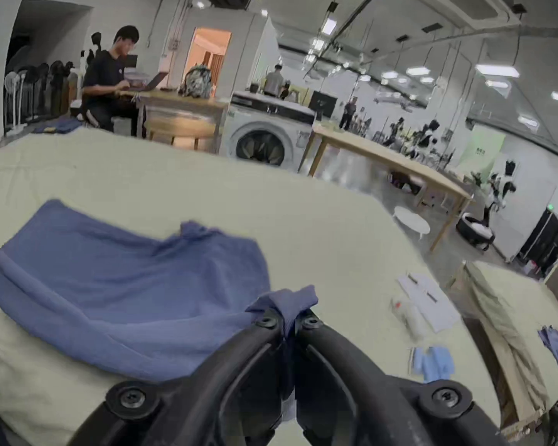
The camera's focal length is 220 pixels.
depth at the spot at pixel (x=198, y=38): 4.715 m
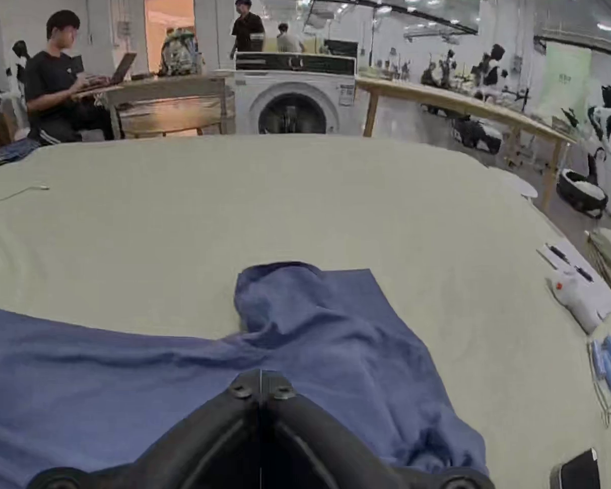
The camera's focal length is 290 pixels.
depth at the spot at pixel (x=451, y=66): 5.245 m
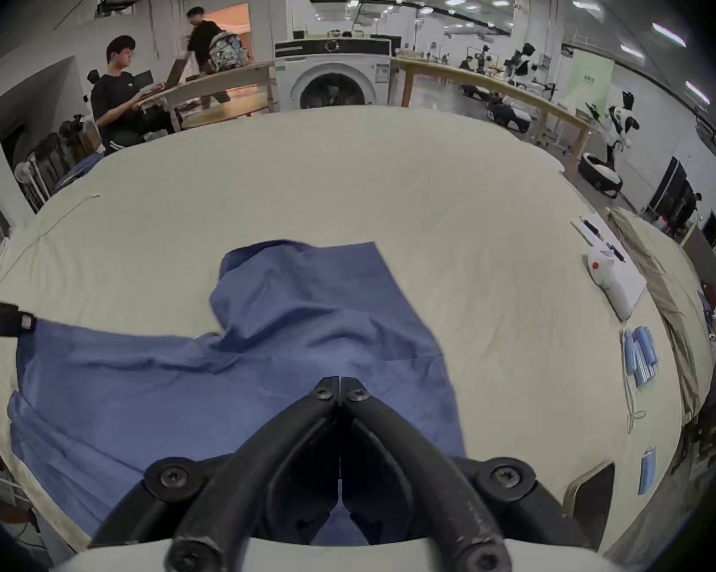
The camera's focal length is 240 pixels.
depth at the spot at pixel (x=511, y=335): 0.218 m
